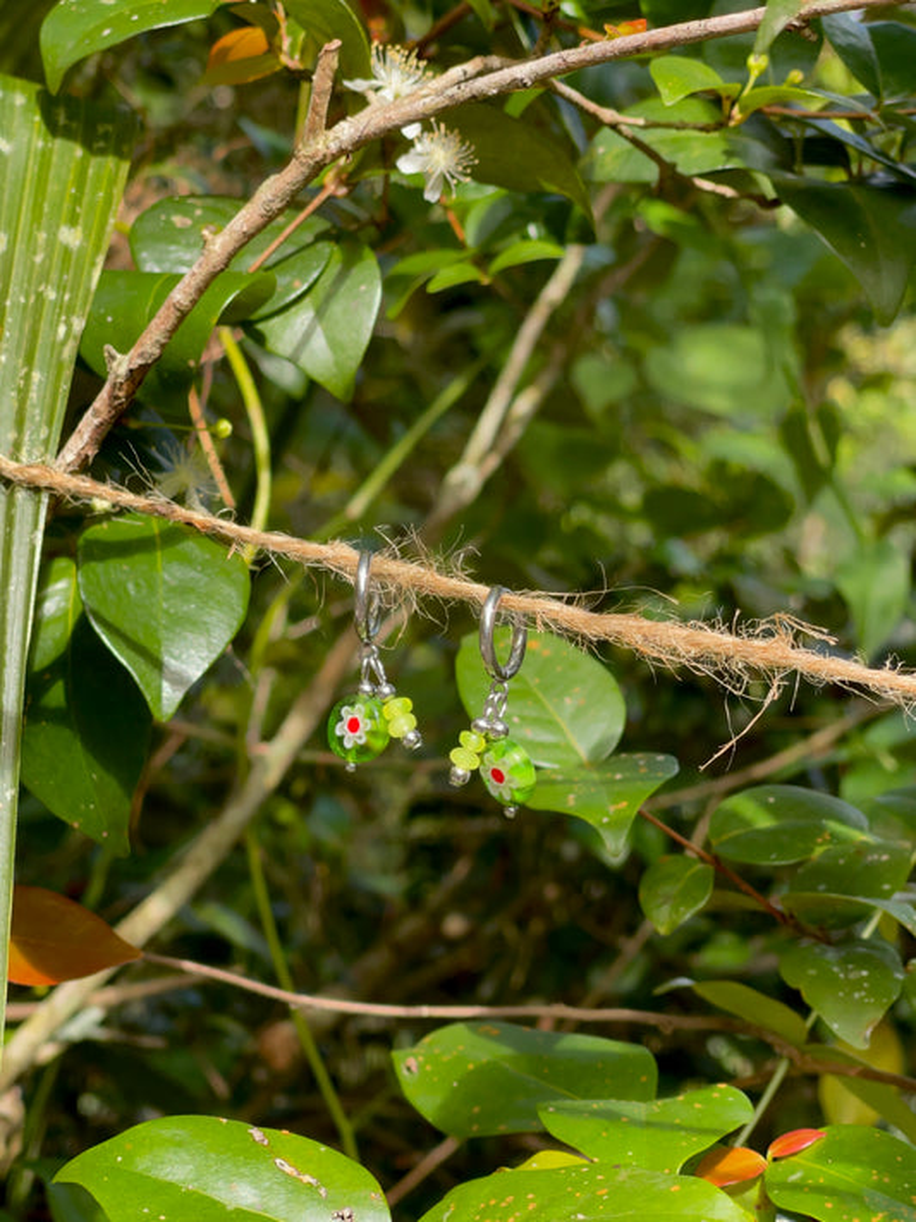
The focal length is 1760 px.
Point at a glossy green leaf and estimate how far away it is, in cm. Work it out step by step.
Location: (81, 719)
Edges: (57, 561), (102, 843)
Span in pixels = sqrt((102 - 57)**2 + (843 - 561)**2) = 286 px
Real span ~ 5.3 cm
Depth = focal length * real span / span in pixels = 1760 * 5.3 / 286 = 32.6 cm
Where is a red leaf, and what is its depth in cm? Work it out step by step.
Location: (59, 939)
Edges: (12, 927), (138, 958)
Span in pixels = sqrt((138 - 12)**2 + (958 - 927)**2) = 130 px
Real span ~ 2.4 cm
Depth = focal length * real span / span in pixels = 1760 * 2.4 / 130 = 32.5 cm
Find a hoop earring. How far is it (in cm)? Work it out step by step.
Location: (492, 724)
Edges: (497, 586), (506, 815)
Span in pixels = sqrt((506 - 497)**2 + (815 - 586)**2) = 229 px
Real span ~ 3.8 cm
Depth = focal length * real span / span in pixels = 1760 * 3.8 / 229 = 29.2 cm
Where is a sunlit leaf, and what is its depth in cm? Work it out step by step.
Location: (514, 1075)
Edges: (397, 1078), (652, 1068)
Span in pixels = sqrt((652 - 397)**2 + (1078 - 1068)**2) = 255 px
Real span ~ 4.9 cm
Depth = focal length * real span / span in pixels = 1760 * 4.9 / 255 = 33.8 cm
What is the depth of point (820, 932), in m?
0.360
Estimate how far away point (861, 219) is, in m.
0.352
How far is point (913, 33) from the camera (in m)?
0.359
